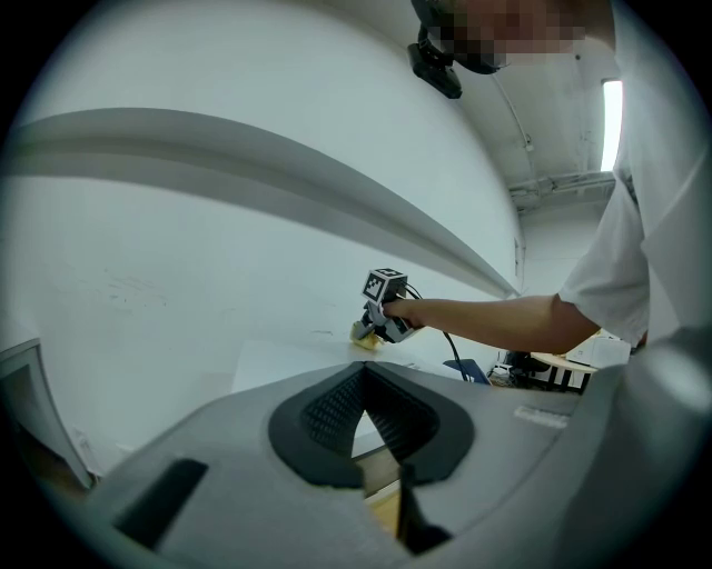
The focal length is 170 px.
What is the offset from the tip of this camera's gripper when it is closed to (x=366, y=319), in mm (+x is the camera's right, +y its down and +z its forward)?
(13, 36, 291)

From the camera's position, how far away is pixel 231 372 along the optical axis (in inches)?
15.92

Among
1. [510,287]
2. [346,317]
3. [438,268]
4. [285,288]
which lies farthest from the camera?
[510,287]

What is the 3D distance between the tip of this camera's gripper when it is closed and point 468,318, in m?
0.229

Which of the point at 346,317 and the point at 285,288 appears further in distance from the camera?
the point at 346,317

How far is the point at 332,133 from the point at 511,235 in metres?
2.362

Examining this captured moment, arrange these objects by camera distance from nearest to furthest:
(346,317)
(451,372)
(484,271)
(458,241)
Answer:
1. (451,372)
2. (346,317)
3. (458,241)
4. (484,271)

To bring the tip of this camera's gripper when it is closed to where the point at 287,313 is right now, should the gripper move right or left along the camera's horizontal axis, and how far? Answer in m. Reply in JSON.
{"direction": "left", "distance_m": 0.232}

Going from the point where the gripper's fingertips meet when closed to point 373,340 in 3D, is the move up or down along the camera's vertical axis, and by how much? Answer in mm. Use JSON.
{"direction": "down", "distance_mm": 99}

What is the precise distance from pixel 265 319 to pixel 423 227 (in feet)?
2.521

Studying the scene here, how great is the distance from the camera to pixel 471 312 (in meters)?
0.252

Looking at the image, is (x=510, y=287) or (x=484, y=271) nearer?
(x=484, y=271)

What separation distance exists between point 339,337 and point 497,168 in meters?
2.754

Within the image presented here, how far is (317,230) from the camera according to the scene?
1.838 feet

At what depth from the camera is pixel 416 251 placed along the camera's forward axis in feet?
2.761

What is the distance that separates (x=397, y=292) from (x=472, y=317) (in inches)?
6.75

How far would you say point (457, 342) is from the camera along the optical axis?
1.109 m

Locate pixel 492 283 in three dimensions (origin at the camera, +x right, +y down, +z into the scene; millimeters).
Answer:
(1486, 12, 1571)

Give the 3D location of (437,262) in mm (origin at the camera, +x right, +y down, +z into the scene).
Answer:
(480, -121, 951)

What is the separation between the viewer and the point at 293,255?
1.697 feet

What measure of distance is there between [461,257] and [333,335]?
1024 mm

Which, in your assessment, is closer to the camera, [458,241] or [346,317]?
[346,317]

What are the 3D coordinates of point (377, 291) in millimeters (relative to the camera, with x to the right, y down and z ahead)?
(43, 19, 361)

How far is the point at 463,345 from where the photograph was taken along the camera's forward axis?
117.0 centimetres

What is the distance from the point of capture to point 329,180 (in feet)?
1.698

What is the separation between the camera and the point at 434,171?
679mm

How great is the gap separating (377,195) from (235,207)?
1.563ft
